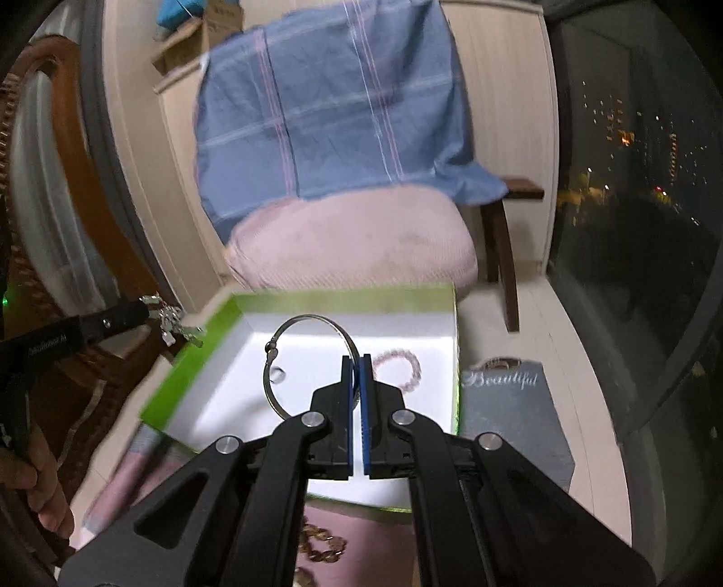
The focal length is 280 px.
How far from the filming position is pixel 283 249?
0.388 meters

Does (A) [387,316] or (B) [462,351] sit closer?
(A) [387,316]

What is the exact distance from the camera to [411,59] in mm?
610

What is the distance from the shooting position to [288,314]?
33.1cm

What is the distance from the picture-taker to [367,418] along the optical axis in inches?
3.23

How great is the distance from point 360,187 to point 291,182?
0.723 feet

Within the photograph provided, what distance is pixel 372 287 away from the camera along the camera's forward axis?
283 mm

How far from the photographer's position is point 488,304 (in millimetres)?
940

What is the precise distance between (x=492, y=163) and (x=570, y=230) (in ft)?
1.276

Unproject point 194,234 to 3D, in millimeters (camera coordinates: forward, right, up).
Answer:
(1154, -783, 285)

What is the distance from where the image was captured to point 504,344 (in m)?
0.782

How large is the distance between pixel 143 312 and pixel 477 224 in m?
1.011

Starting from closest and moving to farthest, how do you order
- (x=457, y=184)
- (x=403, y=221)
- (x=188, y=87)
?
(x=403, y=221) → (x=457, y=184) → (x=188, y=87)

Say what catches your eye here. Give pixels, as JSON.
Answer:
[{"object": "thin silver bangle", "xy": [312, 361]}]

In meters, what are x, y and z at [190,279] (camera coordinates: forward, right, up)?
(1.158, -0.793, 0.067)

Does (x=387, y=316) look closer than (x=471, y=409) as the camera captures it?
No

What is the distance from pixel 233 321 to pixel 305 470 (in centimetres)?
31.1

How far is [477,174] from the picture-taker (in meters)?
0.693
